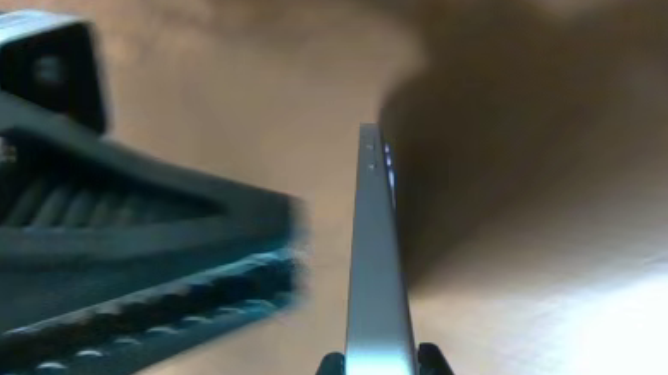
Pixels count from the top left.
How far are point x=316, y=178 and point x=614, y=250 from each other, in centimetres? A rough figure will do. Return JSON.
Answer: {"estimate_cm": 11}
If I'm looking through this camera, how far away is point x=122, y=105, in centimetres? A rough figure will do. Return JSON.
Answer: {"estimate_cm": 33}
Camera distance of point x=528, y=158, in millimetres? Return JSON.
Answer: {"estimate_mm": 157}
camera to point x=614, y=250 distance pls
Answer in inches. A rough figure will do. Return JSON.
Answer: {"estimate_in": 6}
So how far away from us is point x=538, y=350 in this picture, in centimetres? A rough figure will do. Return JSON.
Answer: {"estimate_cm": 16}
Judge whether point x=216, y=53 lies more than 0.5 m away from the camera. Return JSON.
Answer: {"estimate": false}
